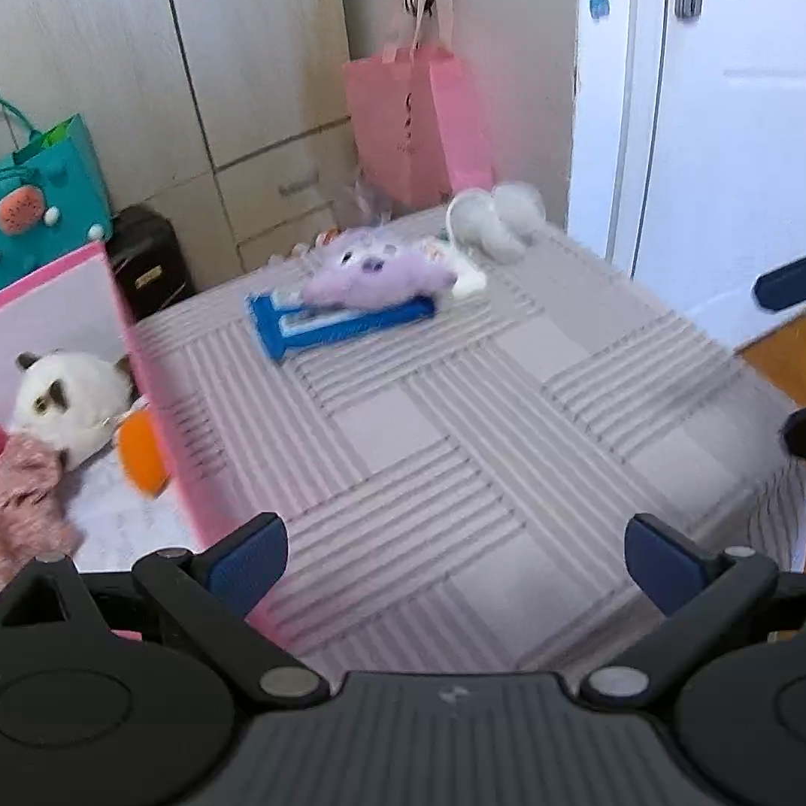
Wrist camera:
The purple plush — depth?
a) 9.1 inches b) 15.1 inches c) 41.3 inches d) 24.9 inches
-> b
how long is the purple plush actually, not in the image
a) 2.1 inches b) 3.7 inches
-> b
